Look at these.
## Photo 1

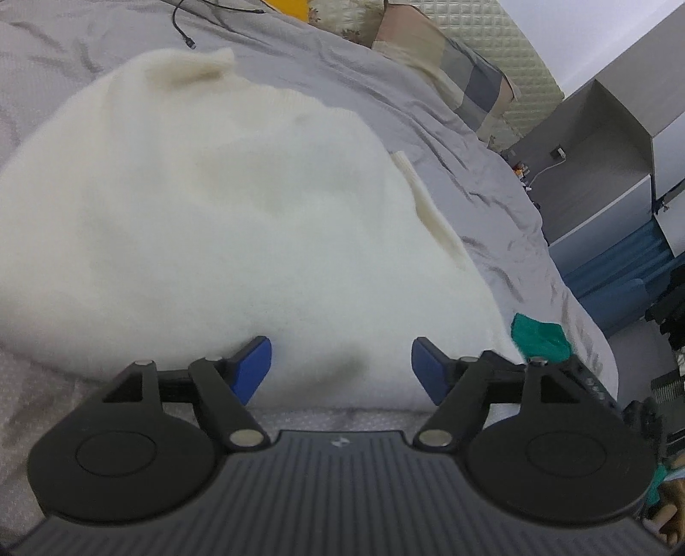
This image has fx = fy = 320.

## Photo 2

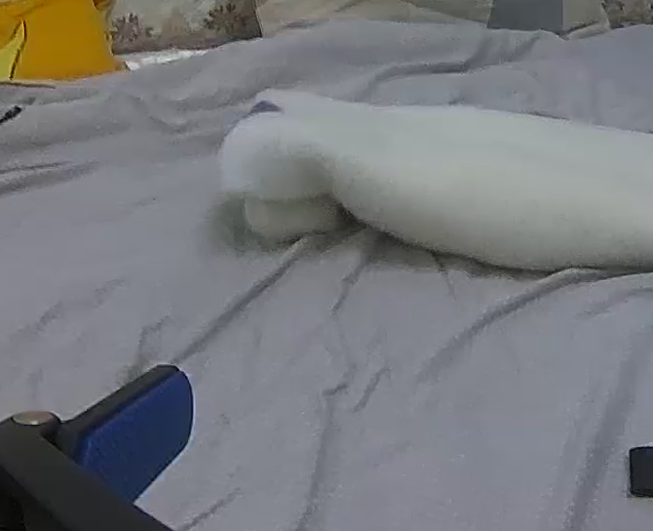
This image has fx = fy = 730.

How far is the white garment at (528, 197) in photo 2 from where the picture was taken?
From where the picture was taken, the white garment at (528, 197) in photo 2 is about 0.585 m away.
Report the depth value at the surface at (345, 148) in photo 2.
From where the picture was taken, the surface at (345, 148) in photo 2 is about 0.608 m away.
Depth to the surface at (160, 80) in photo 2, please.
The camera is separated from the surface at (160, 80) in photo 2 by 0.870 m.
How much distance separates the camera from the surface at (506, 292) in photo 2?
The surface at (506, 292) in photo 2 appears at a camera distance of 0.580 m.
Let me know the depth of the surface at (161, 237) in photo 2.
Looking through the camera, the surface at (161, 237) in photo 2 is about 0.638 m away.
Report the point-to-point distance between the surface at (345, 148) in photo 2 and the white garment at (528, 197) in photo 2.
As the crow flies, the surface at (345, 148) in photo 2 to the white garment at (528, 197) in photo 2 is 0.158 m.
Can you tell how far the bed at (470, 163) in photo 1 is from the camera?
The distance between the lens and the bed at (470, 163) in photo 1 is 0.833 m.
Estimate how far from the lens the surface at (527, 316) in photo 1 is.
The camera is separated from the surface at (527, 316) in photo 1 by 0.521 m.
